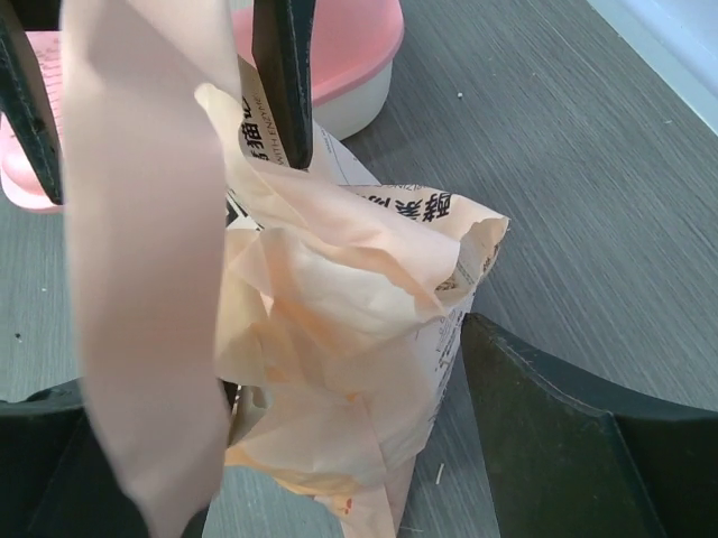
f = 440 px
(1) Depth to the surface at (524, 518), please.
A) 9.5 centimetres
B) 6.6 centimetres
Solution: A)
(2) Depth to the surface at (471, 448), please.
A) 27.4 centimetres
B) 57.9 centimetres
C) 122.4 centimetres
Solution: A)
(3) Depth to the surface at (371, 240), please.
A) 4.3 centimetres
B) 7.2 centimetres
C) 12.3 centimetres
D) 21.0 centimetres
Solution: C)
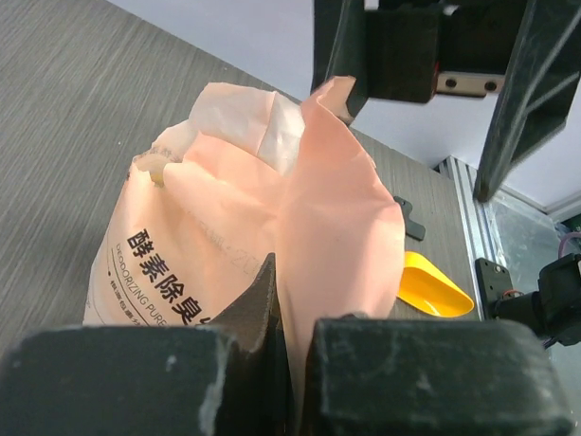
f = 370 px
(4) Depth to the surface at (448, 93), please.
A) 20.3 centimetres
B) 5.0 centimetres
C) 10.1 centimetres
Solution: A)
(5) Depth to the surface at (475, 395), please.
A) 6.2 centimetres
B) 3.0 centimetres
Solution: B)
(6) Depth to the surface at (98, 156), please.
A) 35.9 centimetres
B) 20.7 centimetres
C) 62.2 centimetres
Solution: A)
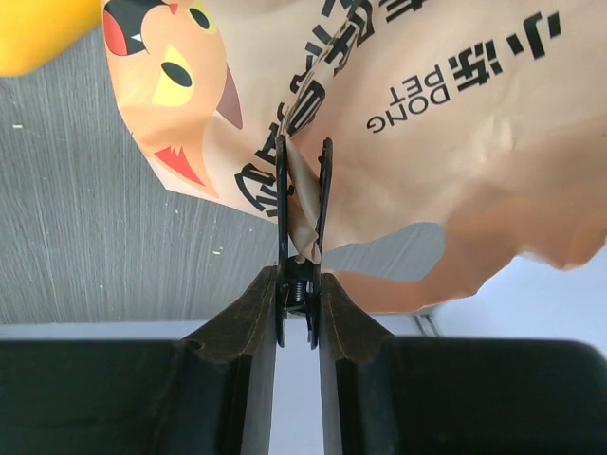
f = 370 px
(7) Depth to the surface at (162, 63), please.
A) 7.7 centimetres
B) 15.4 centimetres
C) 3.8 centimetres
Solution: B)
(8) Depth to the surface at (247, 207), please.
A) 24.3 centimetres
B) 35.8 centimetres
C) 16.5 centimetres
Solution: C)
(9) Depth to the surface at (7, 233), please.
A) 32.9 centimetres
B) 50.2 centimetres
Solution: A)
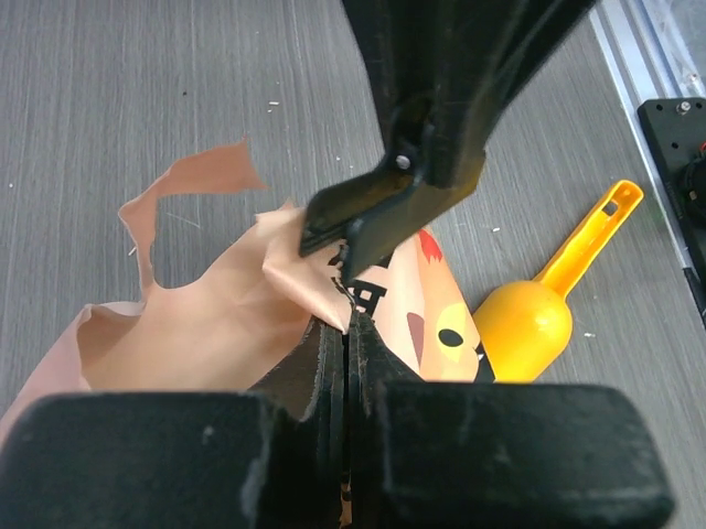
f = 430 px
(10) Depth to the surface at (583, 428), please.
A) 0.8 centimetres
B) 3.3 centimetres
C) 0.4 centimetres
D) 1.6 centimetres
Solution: B)
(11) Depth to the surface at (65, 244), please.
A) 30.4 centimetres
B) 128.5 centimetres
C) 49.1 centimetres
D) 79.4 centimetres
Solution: A)
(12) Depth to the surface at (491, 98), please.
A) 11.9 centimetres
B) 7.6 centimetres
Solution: A)
